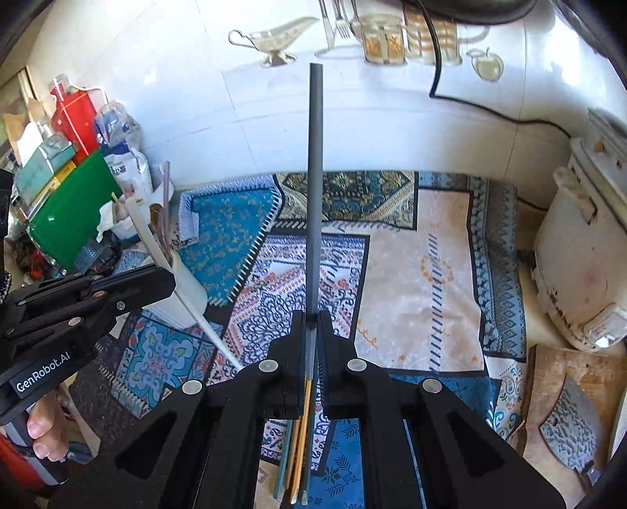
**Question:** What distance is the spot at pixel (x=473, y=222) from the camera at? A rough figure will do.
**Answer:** 31 cm.

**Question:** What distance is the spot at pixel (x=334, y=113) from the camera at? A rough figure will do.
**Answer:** 31 cm.

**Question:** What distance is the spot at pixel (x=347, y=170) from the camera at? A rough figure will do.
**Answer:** 38 cm.

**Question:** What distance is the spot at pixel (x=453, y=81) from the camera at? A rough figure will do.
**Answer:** 21 cm.

